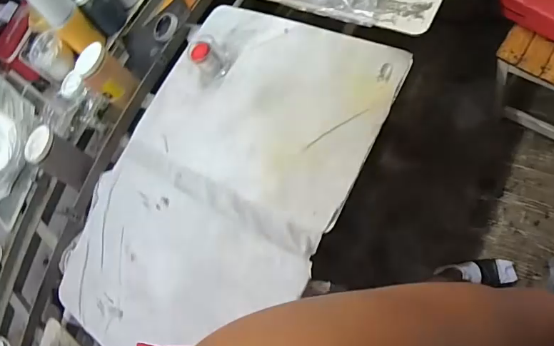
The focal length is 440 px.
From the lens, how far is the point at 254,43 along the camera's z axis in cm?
99.3

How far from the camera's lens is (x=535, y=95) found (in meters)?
1.44

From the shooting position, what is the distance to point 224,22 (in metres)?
1.06

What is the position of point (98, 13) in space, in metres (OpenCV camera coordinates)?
(-0.543, -0.425, 1.153)

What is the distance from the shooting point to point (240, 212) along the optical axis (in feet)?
2.80

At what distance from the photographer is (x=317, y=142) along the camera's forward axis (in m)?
0.85

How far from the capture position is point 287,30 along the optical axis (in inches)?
38.50

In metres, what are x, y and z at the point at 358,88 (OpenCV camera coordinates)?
(0.160, -0.167, 0.850)

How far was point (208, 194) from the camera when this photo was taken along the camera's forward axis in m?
0.90

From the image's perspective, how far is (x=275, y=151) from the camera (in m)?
0.88

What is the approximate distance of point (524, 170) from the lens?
1.37 m
